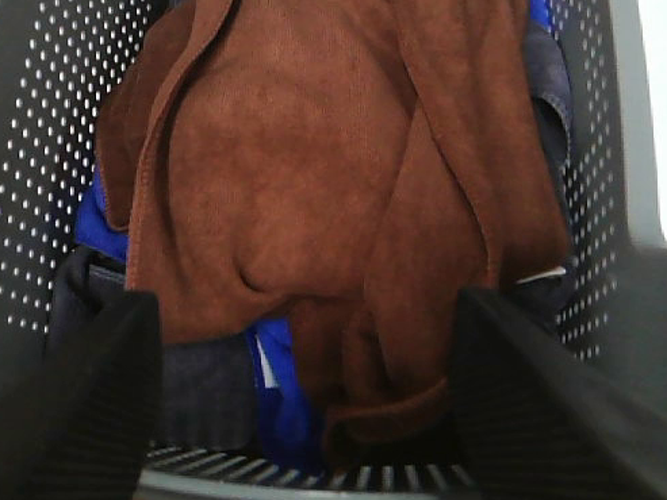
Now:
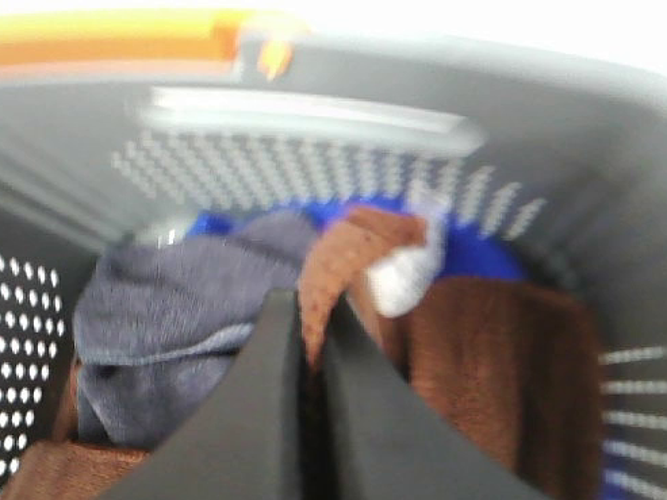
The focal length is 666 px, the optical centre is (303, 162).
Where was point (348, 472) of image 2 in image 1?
on the gripper
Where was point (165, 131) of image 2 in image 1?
out of view
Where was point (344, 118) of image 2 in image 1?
out of view
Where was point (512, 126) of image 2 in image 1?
out of view
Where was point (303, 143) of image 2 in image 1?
out of view
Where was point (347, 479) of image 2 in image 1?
on the gripper
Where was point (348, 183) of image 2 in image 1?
out of view
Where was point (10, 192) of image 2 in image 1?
out of view
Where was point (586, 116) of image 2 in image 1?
out of view
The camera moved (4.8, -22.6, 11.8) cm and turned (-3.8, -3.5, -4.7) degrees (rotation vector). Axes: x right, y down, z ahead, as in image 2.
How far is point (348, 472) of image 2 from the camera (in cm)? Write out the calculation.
Match in image 1: it moves with the camera, so can't triangulate
Depth by eye ≈ 6.7 cm
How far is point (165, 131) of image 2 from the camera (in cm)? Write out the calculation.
Match in image 1: out of view, so can't triangulate
Depth by eye ≈ 23.1 cm
